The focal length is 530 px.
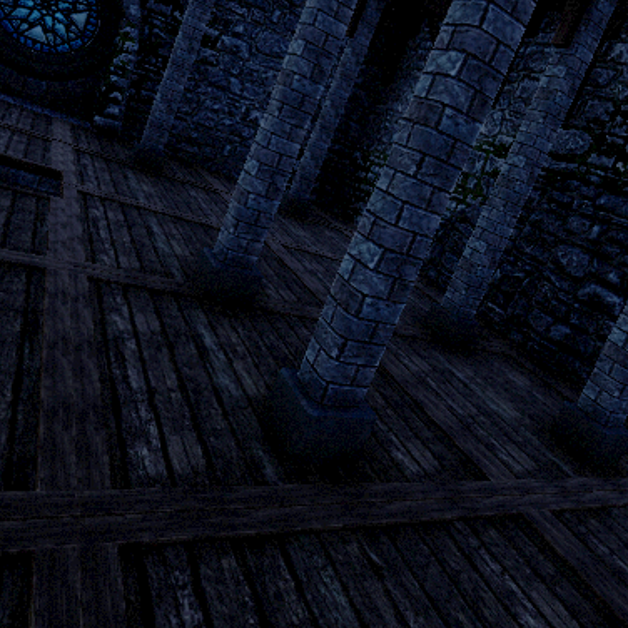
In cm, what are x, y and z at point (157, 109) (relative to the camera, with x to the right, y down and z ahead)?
(-293, -394, 1023)

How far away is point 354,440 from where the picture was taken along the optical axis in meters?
3.64

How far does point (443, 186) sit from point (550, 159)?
7.24 meters

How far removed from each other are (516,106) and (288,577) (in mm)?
9973

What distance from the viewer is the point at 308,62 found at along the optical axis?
4.85 metres

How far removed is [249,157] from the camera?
5.33 m

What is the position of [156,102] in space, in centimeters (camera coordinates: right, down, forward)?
(-296, -407, 1022)

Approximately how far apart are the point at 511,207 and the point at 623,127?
3.21 metres

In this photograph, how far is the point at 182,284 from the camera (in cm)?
560

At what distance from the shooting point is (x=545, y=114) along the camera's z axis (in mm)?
6208

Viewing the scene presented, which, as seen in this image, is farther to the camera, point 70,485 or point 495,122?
point 495,122

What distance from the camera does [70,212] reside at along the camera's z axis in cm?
641

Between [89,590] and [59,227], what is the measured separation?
14.4 ft

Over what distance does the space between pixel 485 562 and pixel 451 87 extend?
280 cm

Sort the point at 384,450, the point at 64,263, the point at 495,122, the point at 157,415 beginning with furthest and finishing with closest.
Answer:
the point at 495,122 → the point at 64,263 → the point at 384,450 → the point at 157,415

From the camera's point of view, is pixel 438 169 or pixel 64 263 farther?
pixel 64 263

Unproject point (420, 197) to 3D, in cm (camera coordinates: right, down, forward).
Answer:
(64, -70, 309)

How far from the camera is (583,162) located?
8.45 meters

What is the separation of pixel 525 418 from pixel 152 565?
4.30 meters

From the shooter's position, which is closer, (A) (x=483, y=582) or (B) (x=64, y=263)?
(A) (x=483, y=582)

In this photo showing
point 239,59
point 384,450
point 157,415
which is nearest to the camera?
point 157,415

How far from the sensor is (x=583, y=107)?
28.1 feet

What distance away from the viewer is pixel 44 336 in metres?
3.84
